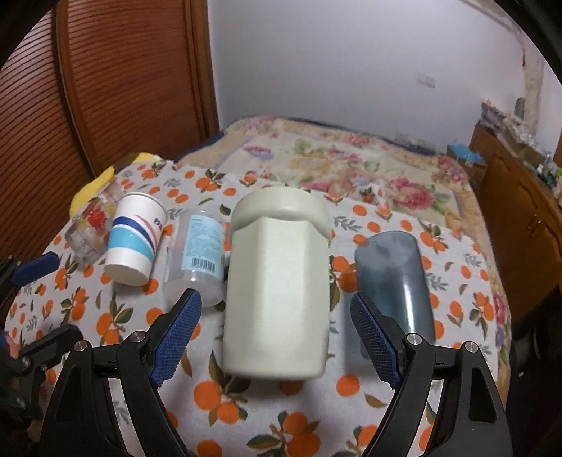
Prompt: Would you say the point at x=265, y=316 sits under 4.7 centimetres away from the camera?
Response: No

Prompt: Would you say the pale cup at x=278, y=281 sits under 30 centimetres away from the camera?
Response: Yes

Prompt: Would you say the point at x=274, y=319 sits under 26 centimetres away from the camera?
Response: Yes

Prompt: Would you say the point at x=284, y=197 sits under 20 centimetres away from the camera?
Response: Yes

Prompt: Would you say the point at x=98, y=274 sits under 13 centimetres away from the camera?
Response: No

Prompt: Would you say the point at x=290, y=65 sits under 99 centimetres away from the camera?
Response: No

